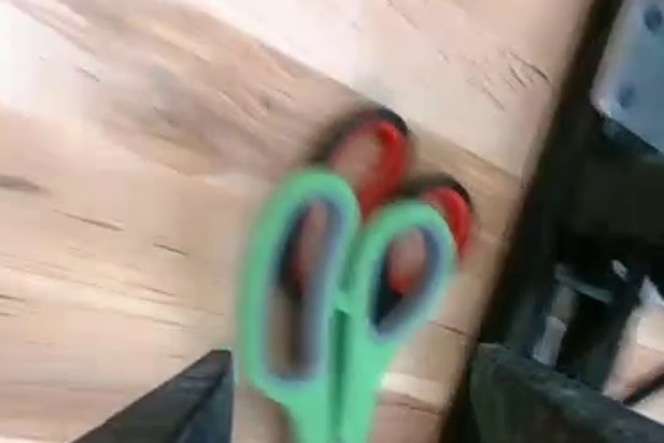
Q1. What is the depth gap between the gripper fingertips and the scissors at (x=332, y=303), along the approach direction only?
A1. approximately 9.1 centimetres

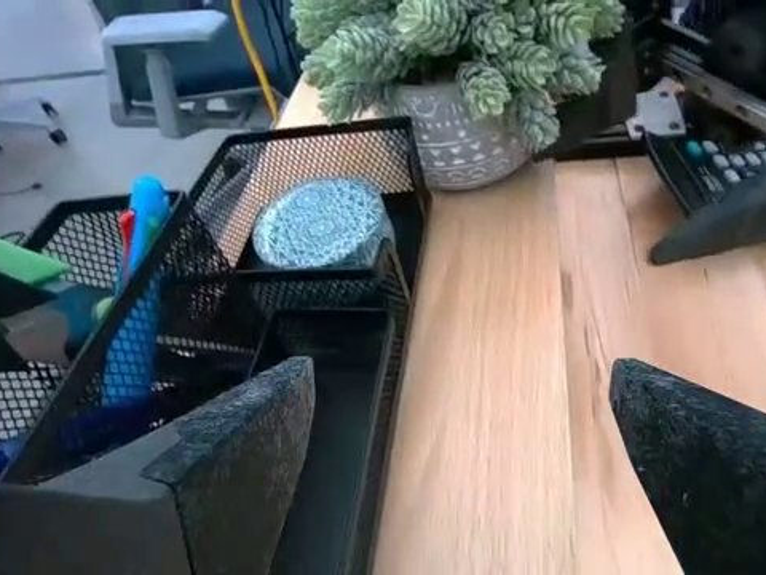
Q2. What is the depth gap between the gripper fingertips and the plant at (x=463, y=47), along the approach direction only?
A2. approximately 17.2 centimetres

